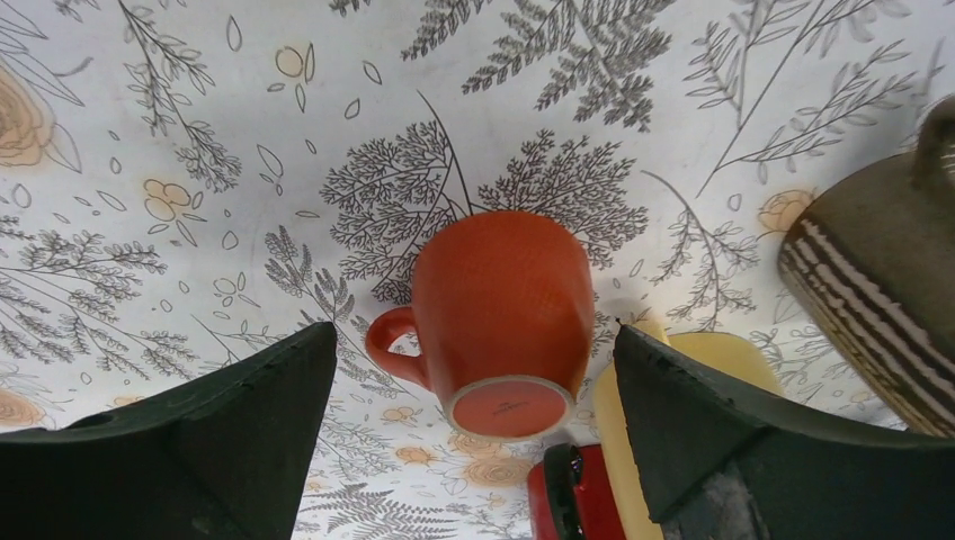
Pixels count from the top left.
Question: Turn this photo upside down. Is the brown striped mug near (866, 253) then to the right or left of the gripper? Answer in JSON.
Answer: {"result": "left"}

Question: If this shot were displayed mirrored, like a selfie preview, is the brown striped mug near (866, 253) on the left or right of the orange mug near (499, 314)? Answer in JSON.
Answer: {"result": "left"}

